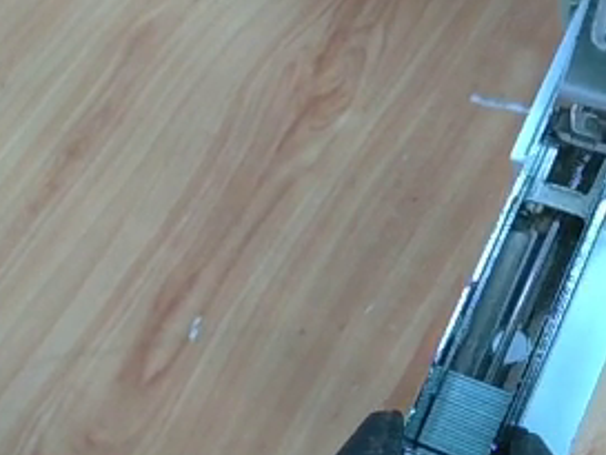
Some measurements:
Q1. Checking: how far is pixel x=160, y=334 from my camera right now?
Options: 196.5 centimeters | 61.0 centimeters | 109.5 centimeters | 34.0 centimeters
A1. 34.0 centimeters

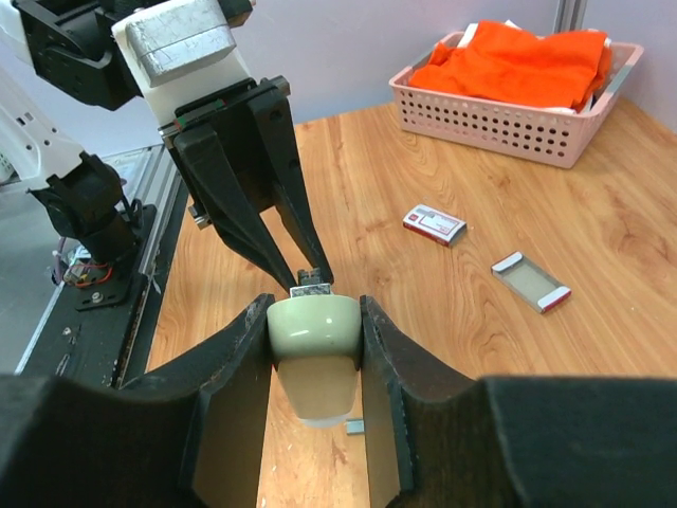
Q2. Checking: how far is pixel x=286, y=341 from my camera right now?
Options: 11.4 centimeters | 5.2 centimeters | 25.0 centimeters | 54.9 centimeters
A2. 11.4 centimeters

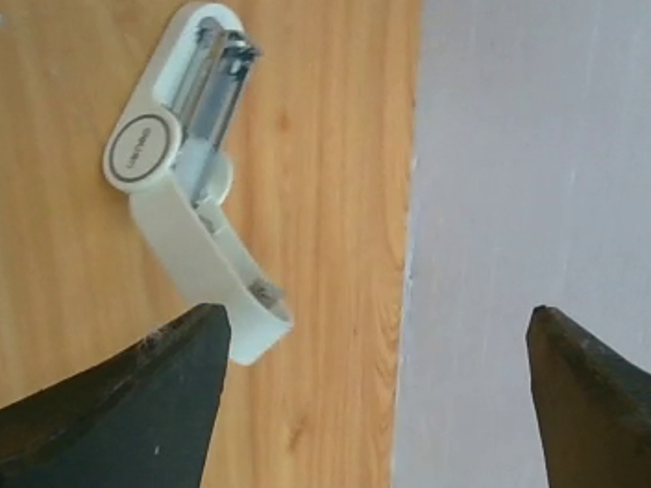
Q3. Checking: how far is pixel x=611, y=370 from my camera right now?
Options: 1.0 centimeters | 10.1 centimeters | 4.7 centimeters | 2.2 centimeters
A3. 10.1 centimeters

